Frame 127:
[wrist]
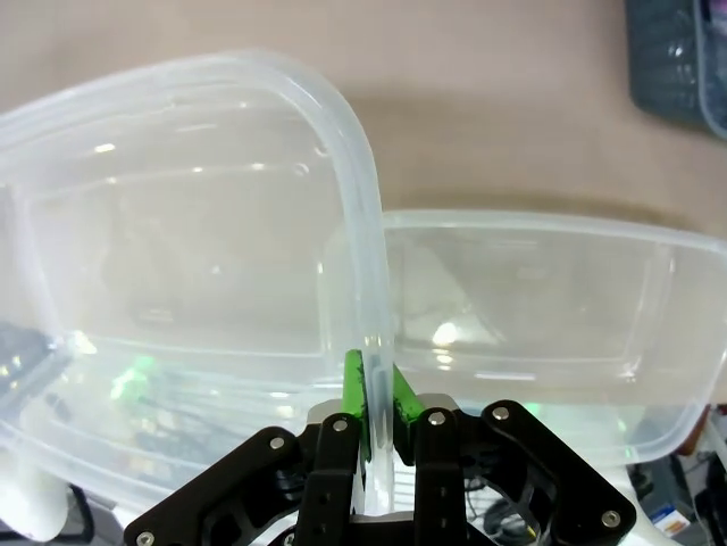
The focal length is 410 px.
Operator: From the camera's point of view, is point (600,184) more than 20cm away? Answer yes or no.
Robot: Yes.
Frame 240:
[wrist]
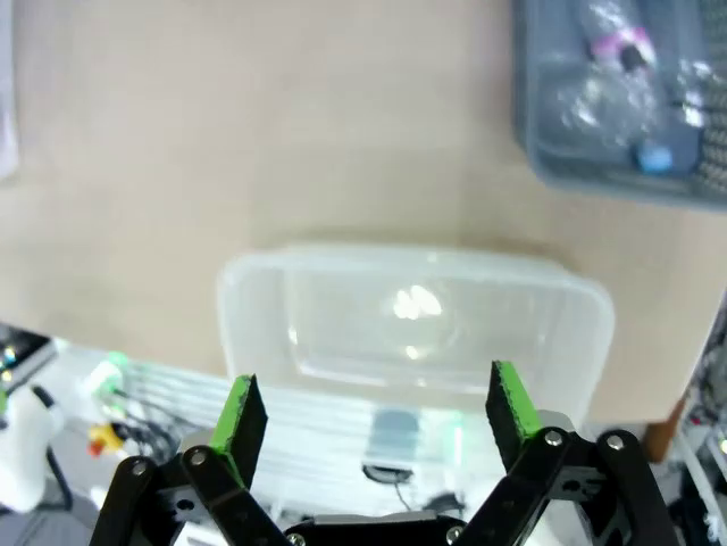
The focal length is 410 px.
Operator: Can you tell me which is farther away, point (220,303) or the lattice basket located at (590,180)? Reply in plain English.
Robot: Point (220,303), it's more distant.
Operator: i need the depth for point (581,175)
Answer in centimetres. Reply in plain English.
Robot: Looks like 22.9cm.
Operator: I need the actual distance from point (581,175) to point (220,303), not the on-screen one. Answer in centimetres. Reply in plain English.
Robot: About 29.3cm, straight-line.
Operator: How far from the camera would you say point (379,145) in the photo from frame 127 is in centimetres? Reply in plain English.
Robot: Its depth is about 32.4cm.
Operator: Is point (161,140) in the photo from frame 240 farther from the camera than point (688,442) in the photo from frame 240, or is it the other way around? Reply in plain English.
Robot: That's point (688,442) in the photo from frame 240.
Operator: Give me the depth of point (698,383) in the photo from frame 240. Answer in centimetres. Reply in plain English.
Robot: Maybe 125.6cm.
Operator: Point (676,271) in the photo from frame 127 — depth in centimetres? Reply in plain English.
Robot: About 31.6cm.
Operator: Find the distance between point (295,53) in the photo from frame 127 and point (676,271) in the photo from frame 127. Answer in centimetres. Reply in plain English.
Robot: Estimated: 39.9cm.
